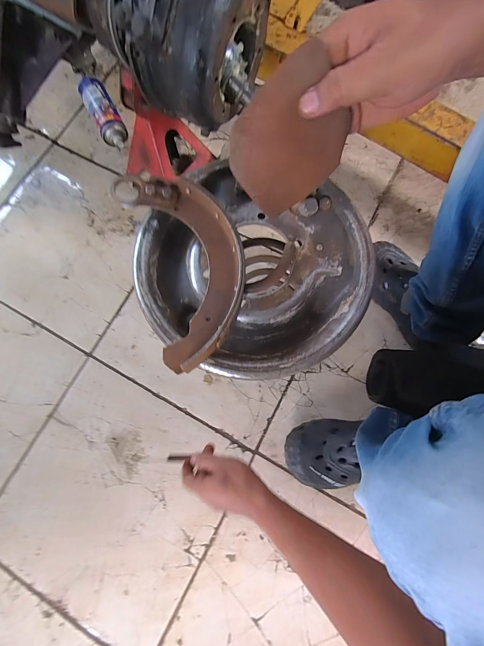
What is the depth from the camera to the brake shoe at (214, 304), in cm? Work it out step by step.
Edges: (127, 173), (189, 372)
Actual span across the view ≈ 22.1 cm
Apparent span = sqrt((189 - 127)^2 + (372 - 173)^2) = 208 px
Focal length ≈ 280 px
Depth = focal length * actual span / apparent span = 280 * 22.1 / 208 = 29.8 cm
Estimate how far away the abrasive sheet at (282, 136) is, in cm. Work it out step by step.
Edges: (330, 61), (229, 164)
Actual span across the view ≈ 11.8 cm
Apparent span = sqrt((330 - 229)^2 + (164 - 61)^2) = 144 px
Depth = focal length * actual span / apparent span = 280 * 11.8 / 144 = 22.9 cm
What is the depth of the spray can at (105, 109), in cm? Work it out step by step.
Edges: (83, 76), (121, 148)
Actual span across the view ≈ 20.1 cm
Apparent span = sqrt((121 - 83)^2 + (148 - 76)^2) = 81 px
Depth = focal length * actual span / apparent span = 280 * 20.1 / 81 = 69.5 cm
